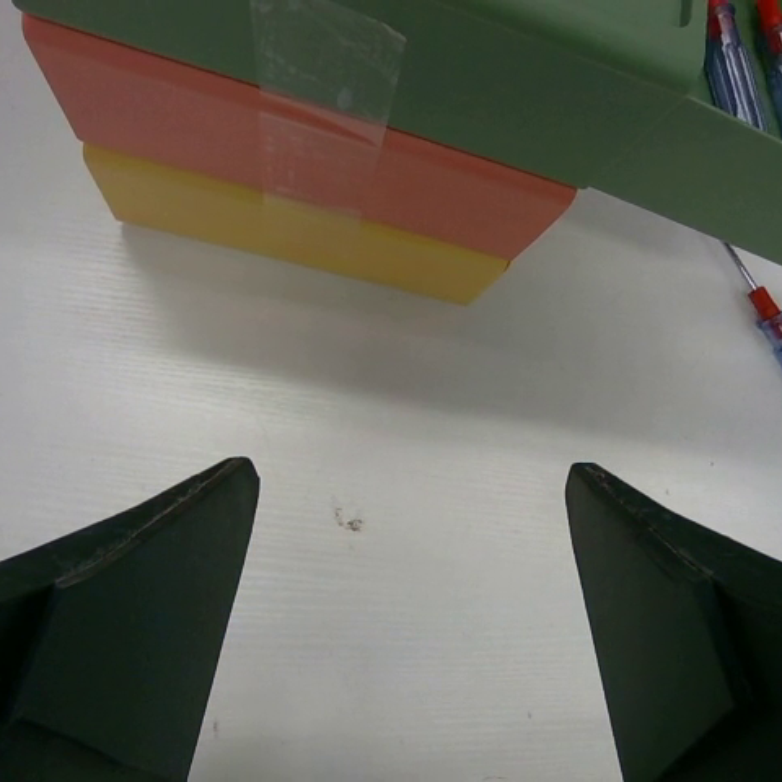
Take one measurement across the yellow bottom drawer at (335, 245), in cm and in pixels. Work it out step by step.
Real size ≈ 19.3 cm
Edges: (92, 178), (488, 288)
Size in the image = sqrt((488 - 92)^2 + (288 - 178)^2) = 411 px
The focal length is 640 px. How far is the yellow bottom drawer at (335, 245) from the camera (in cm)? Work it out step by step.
Depth = focal length * real size / size in the image = 640 * 19.3 / 411 = 30.1 cm
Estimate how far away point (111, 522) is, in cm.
10.2
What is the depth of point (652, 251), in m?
0.419
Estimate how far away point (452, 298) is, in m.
0.365
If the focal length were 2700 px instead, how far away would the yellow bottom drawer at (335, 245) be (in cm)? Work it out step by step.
Depth = focal length * real size / size in the image = 2700 * 19.3 / 411 = 126.8 cm
